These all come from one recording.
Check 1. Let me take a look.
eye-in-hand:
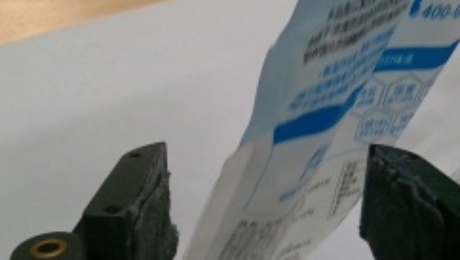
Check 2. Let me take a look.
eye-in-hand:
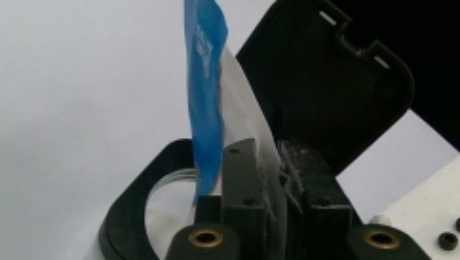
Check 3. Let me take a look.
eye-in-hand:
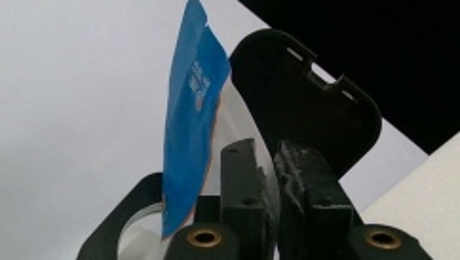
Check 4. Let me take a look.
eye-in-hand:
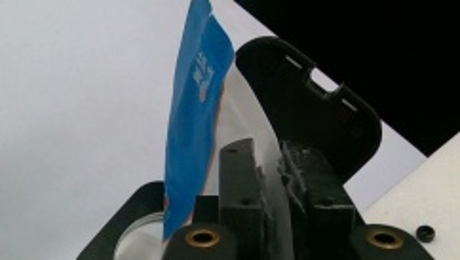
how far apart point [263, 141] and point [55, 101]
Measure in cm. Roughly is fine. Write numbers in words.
twenty-three centimetres

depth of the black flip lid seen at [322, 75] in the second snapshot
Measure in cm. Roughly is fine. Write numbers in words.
eighteen centimetres

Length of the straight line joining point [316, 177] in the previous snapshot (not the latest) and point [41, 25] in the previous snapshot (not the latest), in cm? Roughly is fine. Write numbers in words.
thirty-two centimetres

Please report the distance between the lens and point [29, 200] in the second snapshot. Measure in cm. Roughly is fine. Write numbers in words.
twenty-three centimetres

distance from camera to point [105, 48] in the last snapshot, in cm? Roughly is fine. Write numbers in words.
thirty-six centimetres

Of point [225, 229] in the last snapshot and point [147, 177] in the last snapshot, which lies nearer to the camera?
point [225, 229] in the last snapshot

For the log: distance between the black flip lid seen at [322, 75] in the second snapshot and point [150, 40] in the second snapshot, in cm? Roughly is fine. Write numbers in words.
twenty-one centimetres

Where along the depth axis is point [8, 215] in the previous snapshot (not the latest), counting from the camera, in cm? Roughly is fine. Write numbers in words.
twenty-four centimetres

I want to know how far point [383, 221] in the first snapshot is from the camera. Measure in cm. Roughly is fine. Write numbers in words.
nine centimetres

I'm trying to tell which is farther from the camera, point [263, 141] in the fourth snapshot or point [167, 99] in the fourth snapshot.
point [167, 99] in the fourth snapshot

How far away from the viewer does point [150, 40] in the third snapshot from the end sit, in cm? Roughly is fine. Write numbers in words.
thirty-six centimetres

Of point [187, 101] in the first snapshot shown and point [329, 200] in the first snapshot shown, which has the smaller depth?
point [329, 200] in the first snapshot shown

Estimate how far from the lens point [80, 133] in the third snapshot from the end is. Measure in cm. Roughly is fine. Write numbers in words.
twenty-seven centimetres

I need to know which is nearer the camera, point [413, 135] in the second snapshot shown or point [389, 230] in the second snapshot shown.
point [389, 230] in the second snapshot shown

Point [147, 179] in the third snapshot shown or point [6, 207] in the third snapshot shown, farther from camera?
point [6, 207] in the third snapshot shown

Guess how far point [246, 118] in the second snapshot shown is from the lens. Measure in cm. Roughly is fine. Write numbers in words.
twelve centimetres

